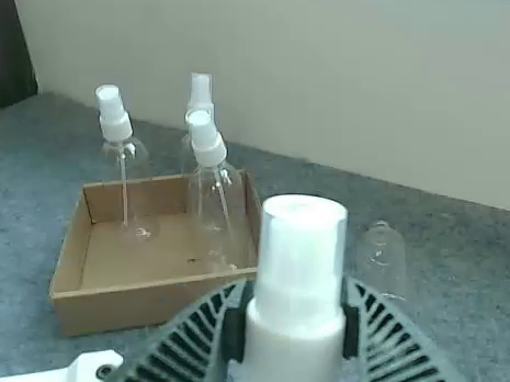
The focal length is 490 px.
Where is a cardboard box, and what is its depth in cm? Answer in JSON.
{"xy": [115, 266], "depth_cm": 41.8}
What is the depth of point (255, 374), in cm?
11.2
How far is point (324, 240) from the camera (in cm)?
10.7
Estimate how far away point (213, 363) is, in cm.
9.5
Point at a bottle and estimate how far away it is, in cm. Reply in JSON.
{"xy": [125, 153], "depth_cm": 41.1}
